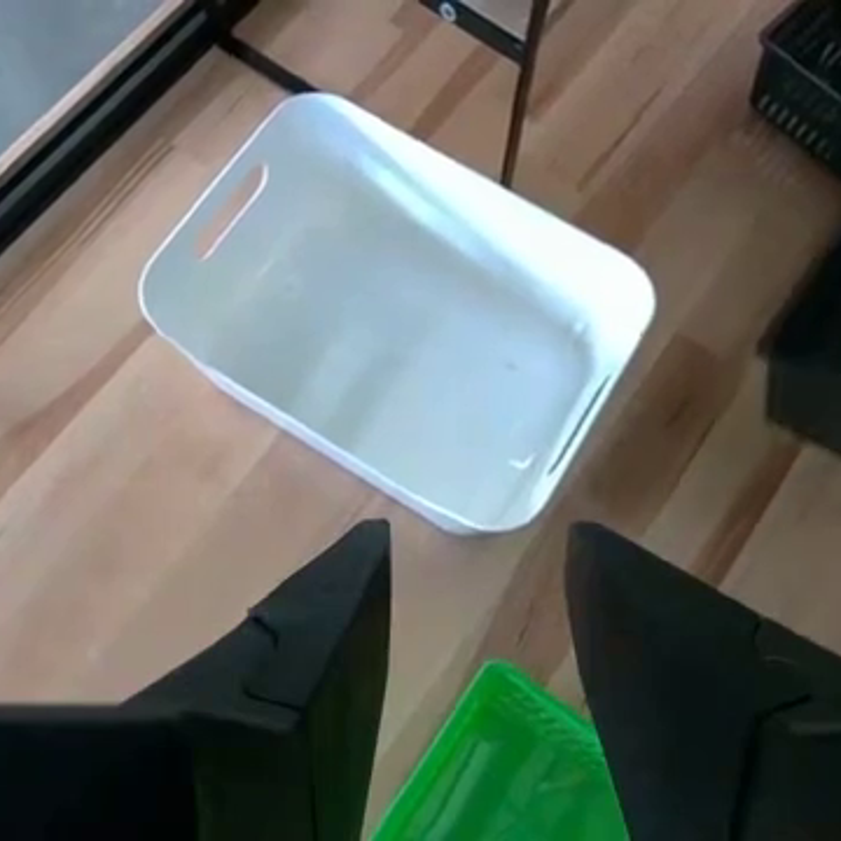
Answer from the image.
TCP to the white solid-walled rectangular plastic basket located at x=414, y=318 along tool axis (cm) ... 31
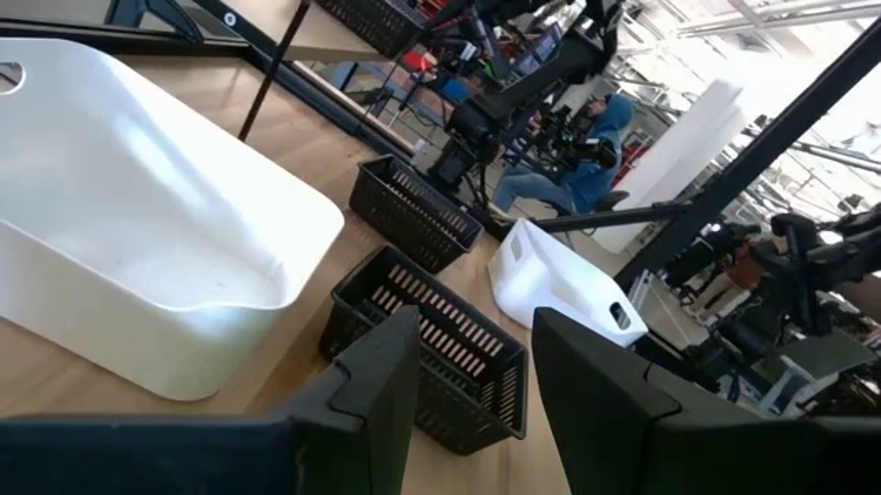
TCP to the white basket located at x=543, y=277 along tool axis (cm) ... 40
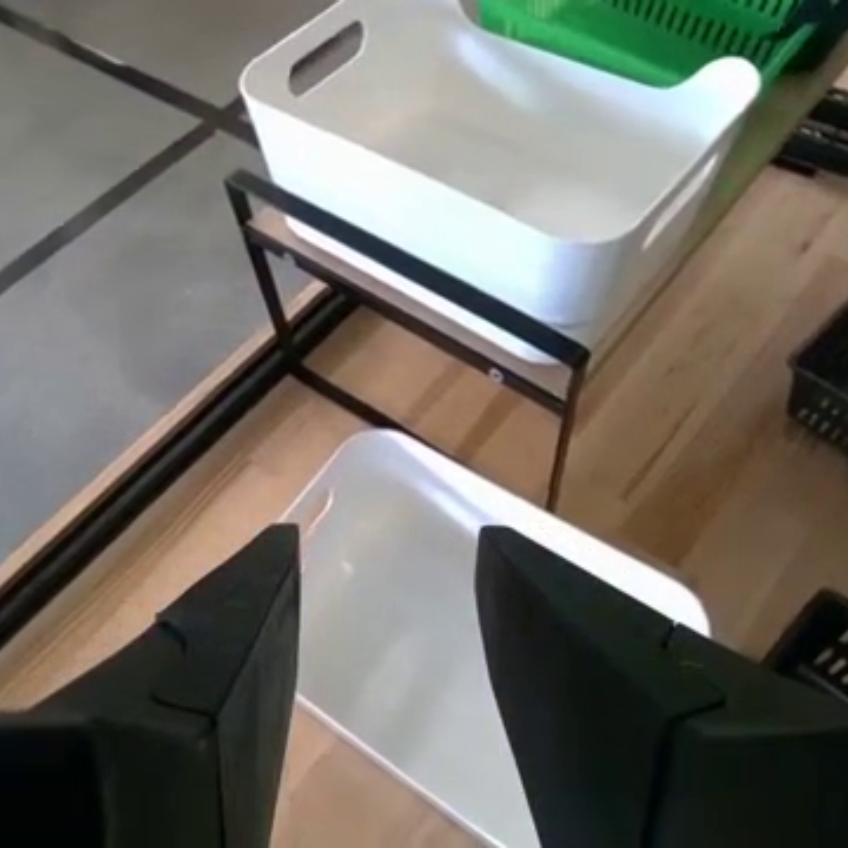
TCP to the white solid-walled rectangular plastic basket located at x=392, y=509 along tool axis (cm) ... 32
